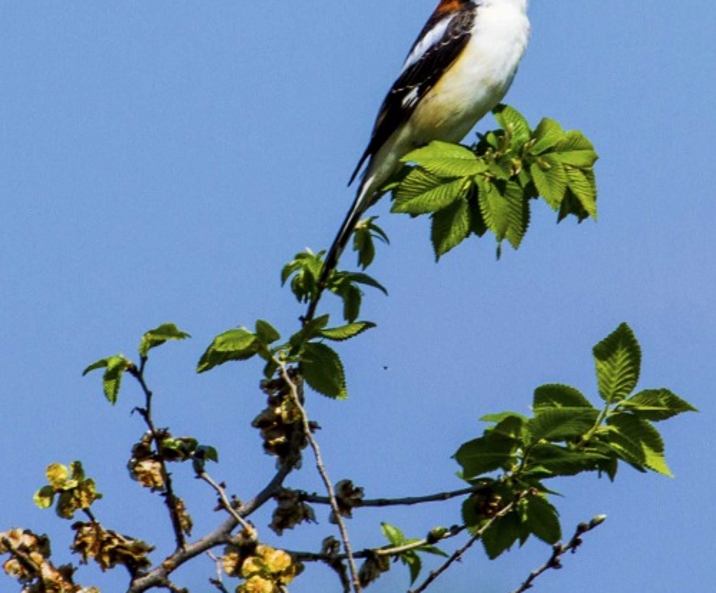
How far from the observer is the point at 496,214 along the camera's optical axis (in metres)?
12.2

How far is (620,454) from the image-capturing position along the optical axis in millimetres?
10809

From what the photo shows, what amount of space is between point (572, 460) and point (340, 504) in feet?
2.42

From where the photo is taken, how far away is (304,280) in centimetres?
1227

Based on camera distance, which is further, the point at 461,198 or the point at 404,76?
the point at 404,76

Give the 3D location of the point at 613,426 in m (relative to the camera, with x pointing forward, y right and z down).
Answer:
(10.78, 0.68, 0.34)

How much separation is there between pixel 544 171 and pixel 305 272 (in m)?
0.79

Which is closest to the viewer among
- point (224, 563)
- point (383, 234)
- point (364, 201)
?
point (224, 563)

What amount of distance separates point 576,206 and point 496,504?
1673 millimetres

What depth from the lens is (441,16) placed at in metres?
20.4

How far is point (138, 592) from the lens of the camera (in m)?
11.0

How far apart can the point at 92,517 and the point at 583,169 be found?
6.69ft

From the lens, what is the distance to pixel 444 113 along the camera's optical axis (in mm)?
19346

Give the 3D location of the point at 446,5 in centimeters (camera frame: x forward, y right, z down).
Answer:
(2068, 45, -149)

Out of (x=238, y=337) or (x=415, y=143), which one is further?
(x=415, y=143)

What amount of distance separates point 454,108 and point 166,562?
842 cm

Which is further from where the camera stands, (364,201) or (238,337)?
(364,201)

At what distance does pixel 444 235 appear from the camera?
12.4 meters

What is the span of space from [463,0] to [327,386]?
8907 millimetres

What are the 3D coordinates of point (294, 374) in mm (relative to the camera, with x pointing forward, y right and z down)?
(11709, -184, 225)

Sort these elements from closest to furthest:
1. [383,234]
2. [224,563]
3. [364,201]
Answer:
[224,563]
[383,234]
[364,201]

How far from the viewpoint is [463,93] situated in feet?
63.3

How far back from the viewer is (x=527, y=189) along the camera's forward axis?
12.4 metres
